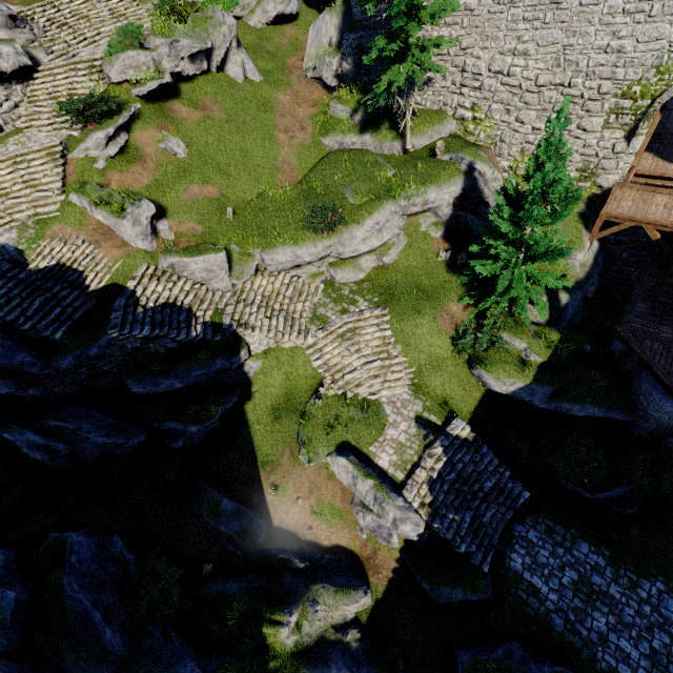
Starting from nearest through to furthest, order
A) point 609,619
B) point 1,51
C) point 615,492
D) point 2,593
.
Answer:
point 2,593 < point 609,619 < point 615,492 < point 1,51

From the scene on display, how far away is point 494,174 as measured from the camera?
15.6 meters

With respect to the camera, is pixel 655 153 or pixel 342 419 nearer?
pixel 342 419

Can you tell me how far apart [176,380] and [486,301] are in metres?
13.7

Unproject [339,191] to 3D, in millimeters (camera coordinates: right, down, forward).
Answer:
(132, -7278, 16938)

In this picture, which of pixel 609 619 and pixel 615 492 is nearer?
pixel 609 619

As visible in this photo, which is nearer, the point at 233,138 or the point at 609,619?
the point at 609,619

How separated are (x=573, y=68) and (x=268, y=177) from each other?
1466cm

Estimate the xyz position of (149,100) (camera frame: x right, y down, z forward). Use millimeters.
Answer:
(-9291, -11751, 16750)

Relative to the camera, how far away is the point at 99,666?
8883 mm

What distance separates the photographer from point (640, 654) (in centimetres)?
1087

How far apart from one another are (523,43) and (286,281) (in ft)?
48.6

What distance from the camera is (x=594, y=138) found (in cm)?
1546

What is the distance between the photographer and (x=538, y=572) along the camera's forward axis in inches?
481

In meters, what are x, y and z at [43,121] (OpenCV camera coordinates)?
(-14.58, -10.70, 16.75)

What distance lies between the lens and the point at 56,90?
16766 millimetres

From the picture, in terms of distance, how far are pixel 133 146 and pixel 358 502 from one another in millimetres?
19046

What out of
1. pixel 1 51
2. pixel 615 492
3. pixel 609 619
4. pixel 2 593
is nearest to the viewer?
pixel 2 593

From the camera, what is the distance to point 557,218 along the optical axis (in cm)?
1168

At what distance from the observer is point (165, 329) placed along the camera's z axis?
1362 cm

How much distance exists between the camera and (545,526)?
13016 millimetres

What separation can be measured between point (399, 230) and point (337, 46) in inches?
470

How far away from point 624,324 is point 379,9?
19036 millimetres
